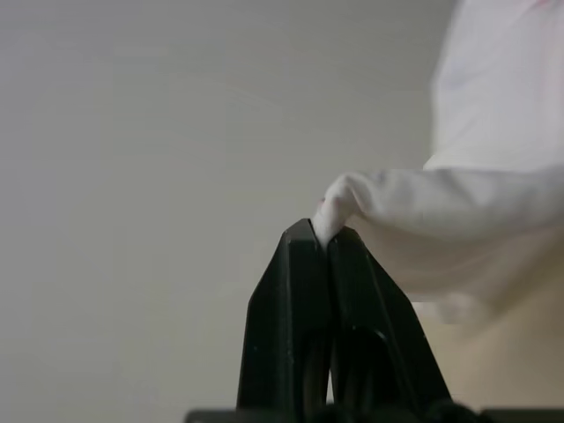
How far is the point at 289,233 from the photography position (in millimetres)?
80

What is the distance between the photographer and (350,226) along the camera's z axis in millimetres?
85

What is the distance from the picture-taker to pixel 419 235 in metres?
0.089

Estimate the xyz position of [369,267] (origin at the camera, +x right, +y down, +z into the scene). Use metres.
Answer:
(0.018, 0.011, 0.070)

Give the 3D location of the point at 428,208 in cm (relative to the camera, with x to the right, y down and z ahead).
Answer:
(3.7, -0.1, 8.6)

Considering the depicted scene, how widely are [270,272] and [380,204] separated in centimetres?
3.2

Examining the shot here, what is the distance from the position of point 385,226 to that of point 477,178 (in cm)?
3.2

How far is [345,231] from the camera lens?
78 millimetres

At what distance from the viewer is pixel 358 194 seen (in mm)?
83

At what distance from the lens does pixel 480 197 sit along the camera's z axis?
0.089 meters

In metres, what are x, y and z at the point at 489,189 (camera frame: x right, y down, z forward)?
(0.055, -0.006, 0.091)

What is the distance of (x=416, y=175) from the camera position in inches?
3.62

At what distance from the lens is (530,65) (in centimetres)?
18.0

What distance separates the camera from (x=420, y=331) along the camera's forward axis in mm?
63
